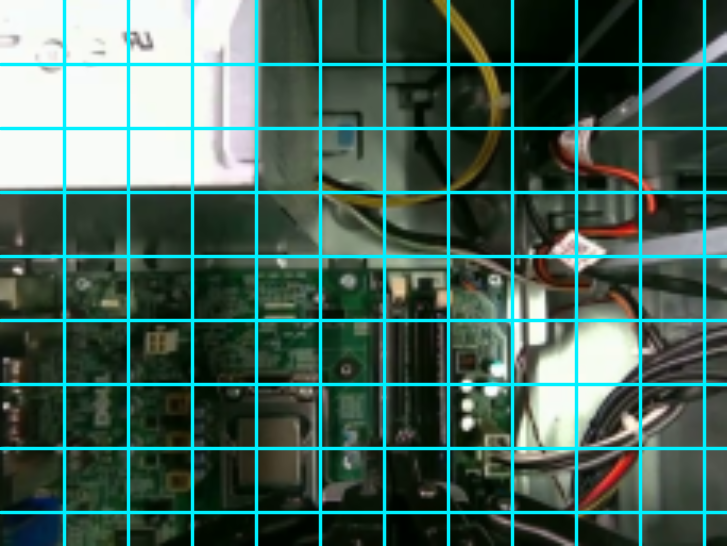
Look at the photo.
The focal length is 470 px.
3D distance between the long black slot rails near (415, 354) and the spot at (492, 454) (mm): 55
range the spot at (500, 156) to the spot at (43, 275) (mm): 238
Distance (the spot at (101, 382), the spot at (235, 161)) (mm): 190
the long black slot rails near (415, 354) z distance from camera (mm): 223
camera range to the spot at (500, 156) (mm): 245
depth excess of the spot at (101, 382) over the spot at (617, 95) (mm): 64
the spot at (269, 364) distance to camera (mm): 229
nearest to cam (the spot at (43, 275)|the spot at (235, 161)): spot at (235, 161)
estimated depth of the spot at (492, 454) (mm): 203
